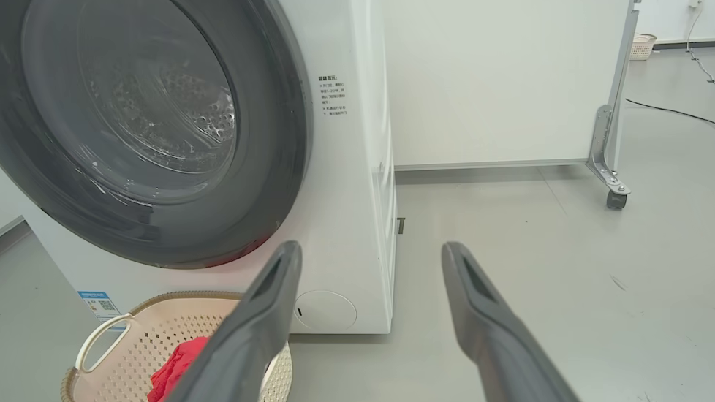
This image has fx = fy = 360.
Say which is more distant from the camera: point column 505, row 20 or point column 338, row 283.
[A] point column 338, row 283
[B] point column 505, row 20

B

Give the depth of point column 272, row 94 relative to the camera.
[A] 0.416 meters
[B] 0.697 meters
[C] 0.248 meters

A

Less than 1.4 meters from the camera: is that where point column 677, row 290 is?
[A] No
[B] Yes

B

